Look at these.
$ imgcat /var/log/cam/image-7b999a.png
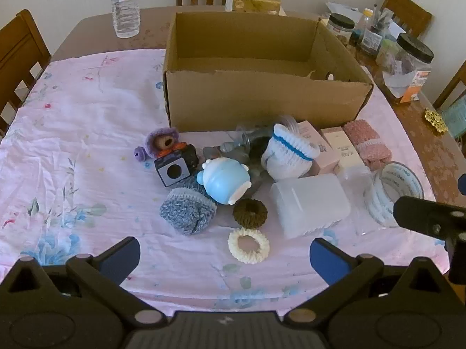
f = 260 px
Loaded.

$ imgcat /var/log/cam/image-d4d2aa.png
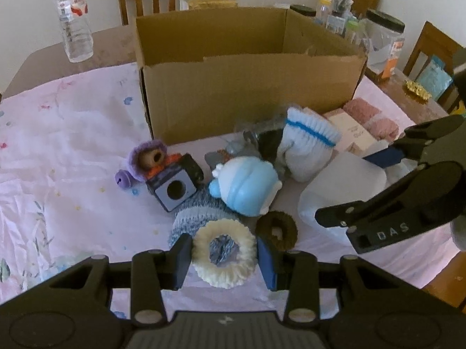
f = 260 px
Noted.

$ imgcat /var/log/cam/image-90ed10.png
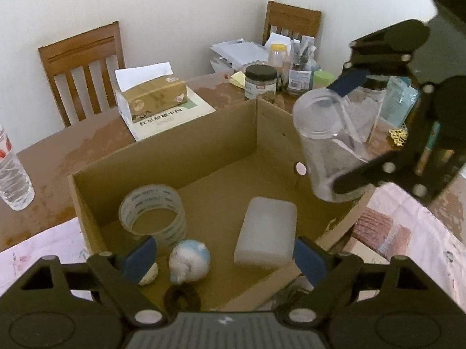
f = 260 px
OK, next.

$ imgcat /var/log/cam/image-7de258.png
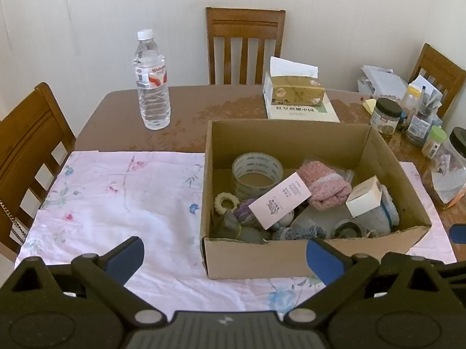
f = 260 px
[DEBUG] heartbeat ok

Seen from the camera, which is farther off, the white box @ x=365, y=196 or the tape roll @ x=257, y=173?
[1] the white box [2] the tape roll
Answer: 2
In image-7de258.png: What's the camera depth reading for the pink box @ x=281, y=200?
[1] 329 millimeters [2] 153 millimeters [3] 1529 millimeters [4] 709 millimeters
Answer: 1
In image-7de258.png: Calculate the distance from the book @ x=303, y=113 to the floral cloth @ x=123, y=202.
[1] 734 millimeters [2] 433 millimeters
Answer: 2
